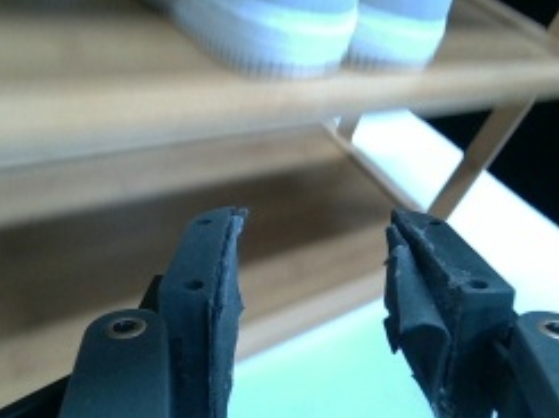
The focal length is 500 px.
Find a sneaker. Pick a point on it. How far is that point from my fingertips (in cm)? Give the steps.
Where the fingertips would meet: at (314, 257), depth ≈ 11.4 cm
Sneaker: at (264, 5), depth ≈ 17.1 cm
Ahead = object depth − fingertip depth = 17.1 − 11.4 = 5.7 cm
Right of the fingertips ≈ -1.2 cm
Down from the fingertips ≈ -8.4 cm
Distance = √(ahead² + right² + down²) = √(5.7² + (-1.2)² + (-8.4)²) = 10.2 cm
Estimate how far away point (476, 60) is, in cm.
26.3
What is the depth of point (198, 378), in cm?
7.7
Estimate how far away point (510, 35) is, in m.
0.323
